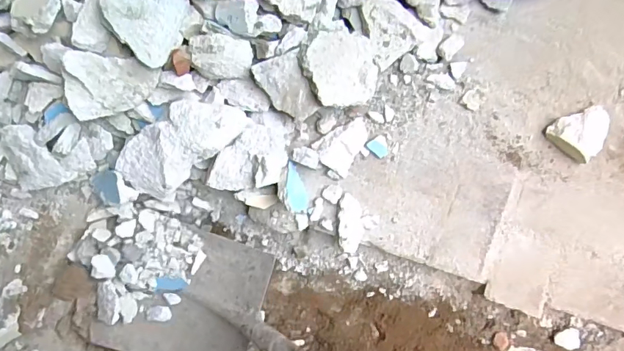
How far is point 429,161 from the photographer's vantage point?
2.737 feet

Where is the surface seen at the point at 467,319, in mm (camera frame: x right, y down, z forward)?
(295, 272, 907)

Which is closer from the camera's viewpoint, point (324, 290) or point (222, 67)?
point (222, 67)

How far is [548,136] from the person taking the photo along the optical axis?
0.82 meters

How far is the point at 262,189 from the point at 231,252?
0.438 feet

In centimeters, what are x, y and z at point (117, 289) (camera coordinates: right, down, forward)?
(-32.6, 19.2, 80.2)

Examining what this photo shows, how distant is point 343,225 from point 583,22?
21.79 inches

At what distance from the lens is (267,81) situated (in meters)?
0.72

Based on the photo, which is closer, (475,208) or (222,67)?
(222,67)

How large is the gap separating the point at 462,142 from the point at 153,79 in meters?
0.52

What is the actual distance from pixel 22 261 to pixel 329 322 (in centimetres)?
54.8

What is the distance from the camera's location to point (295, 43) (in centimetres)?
70.9

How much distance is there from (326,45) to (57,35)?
1.328ft

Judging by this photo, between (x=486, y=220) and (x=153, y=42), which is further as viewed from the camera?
(x=486, y=220)

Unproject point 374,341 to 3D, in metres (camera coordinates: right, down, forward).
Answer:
(0.116, 0.310, 0.892)

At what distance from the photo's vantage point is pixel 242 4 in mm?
688

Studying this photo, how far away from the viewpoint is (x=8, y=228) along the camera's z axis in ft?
2.69

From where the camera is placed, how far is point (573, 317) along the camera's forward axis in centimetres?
85.6

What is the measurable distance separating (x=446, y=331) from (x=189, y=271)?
19.51 inches

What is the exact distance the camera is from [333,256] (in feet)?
2.94

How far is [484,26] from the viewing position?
83.5cm
